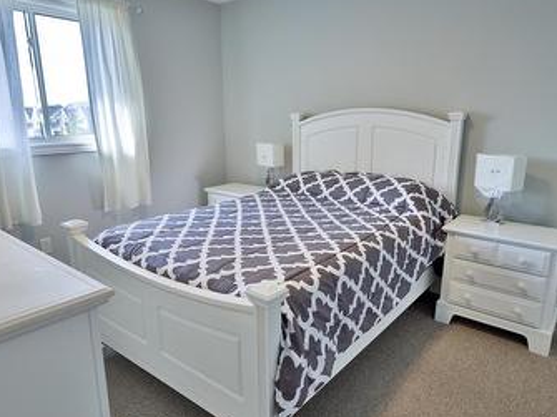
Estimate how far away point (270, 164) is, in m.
3.531
